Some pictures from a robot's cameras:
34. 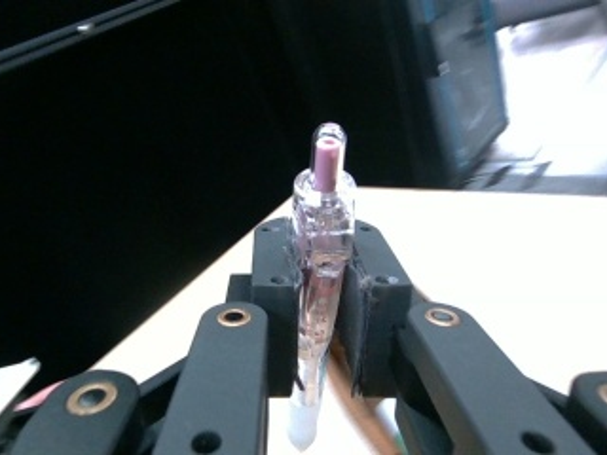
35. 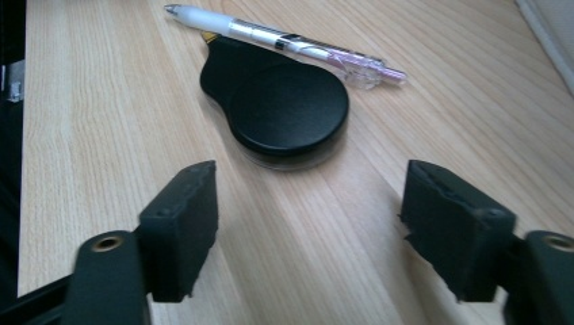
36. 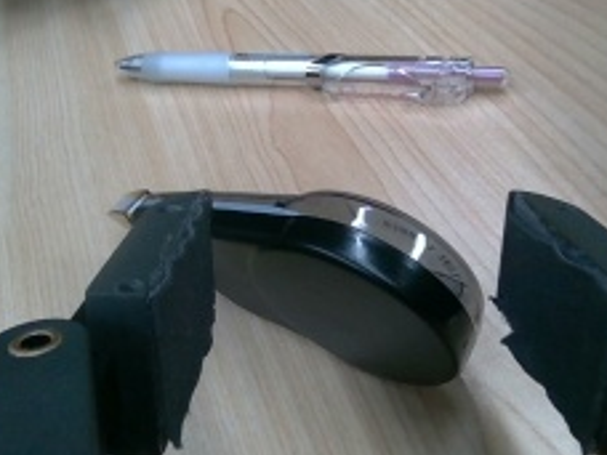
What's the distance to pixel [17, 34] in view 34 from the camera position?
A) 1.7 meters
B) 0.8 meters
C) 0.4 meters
B)
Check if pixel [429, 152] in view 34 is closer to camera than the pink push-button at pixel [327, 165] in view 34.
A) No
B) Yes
A)
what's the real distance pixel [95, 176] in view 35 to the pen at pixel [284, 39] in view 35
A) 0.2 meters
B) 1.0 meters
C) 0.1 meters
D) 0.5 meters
C)
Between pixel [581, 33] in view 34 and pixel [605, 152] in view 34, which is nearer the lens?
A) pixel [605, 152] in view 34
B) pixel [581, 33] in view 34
A)
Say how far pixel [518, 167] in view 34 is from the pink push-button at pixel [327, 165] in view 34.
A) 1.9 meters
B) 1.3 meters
A)
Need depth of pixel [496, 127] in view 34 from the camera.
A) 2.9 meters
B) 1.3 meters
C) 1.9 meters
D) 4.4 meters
C)
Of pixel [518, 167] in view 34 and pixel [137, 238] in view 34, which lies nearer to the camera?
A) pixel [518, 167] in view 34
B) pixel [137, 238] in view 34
B)
